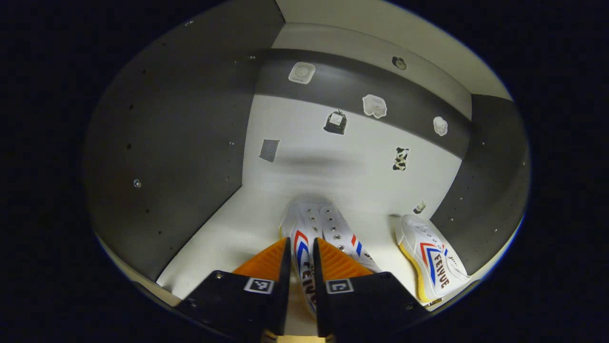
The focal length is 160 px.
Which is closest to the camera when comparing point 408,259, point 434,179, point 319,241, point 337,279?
point 337,279

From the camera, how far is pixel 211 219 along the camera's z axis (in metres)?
0.184

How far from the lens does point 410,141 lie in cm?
22.1

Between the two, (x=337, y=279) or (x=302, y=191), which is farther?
(x=302, y=191)

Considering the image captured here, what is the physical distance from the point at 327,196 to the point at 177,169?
246mm

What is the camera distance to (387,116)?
20.7 cm

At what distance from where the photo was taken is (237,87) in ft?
0.524

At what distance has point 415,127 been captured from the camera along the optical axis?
20.8cm

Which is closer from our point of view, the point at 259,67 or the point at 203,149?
the point at 203,149

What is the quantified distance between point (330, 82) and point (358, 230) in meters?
0.285

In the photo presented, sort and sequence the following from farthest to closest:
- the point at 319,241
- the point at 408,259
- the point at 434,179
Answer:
the point at 434,179 > the point at 408,259 > the point at 319,241

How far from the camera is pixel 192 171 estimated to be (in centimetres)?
13.3

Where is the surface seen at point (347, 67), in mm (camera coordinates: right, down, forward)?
(68, -188, 175)

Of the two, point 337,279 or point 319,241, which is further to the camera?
point 319,241

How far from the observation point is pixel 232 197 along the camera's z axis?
0.827 feet

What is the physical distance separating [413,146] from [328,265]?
26.5 centimetres

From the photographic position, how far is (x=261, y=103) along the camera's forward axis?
0.214m

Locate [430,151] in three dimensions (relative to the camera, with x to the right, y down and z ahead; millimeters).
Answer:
(253, -50, 221)

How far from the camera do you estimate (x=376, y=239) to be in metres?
0.220

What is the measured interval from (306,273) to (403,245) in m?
0.180

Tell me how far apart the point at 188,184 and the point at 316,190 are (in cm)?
21.2

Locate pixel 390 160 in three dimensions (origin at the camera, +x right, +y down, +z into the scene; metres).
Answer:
(0.157, -0.026, 0.241)

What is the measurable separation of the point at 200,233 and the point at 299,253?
13.5 cm
